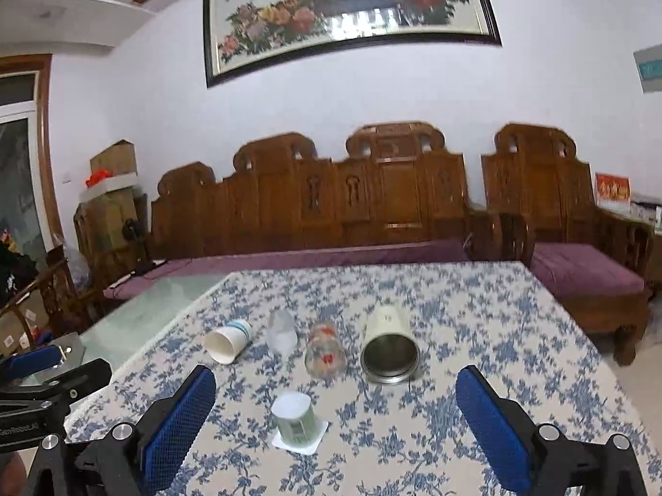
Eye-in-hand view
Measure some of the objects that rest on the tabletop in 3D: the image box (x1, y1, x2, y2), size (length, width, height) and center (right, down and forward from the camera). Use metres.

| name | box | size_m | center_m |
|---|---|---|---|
| white paper cup | [271, 392, 320, 447] | [0.050, 0.040, 0.061] | [-0.044, 0.217, 0.324] |

